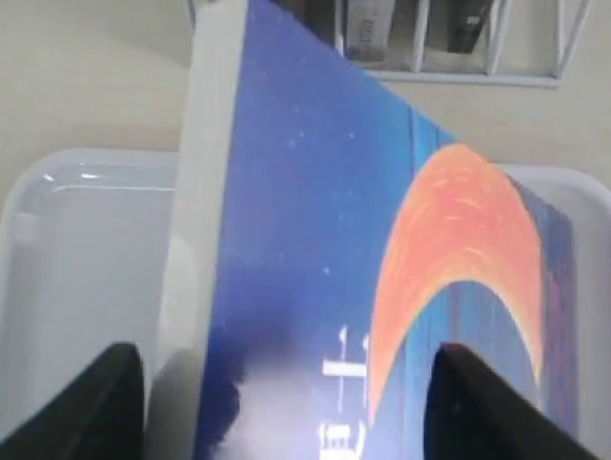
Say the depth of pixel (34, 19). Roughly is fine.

34 cm, roughly.

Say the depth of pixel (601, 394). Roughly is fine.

About 28 cm.

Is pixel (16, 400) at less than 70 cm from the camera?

yes

